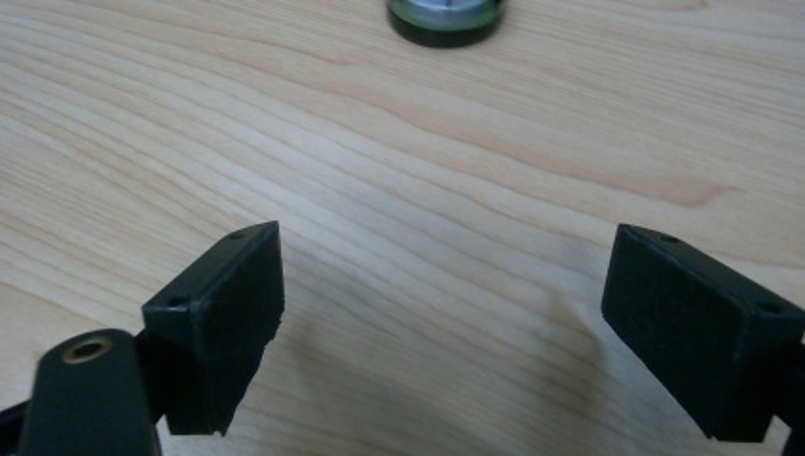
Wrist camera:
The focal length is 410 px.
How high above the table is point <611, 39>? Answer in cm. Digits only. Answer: 0.0
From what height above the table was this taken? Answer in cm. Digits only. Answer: 10.6
